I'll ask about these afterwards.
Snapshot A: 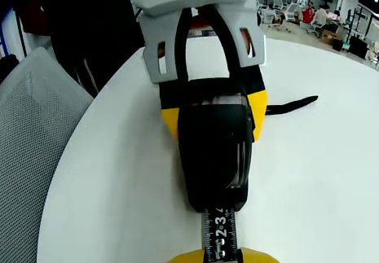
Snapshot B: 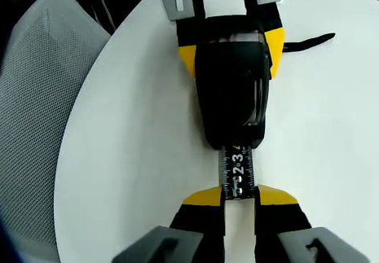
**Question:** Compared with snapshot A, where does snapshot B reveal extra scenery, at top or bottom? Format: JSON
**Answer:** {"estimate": "bottom"}

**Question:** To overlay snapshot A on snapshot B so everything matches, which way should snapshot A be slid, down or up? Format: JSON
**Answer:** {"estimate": "up"}

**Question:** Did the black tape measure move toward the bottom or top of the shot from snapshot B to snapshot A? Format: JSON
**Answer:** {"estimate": "bottom"}

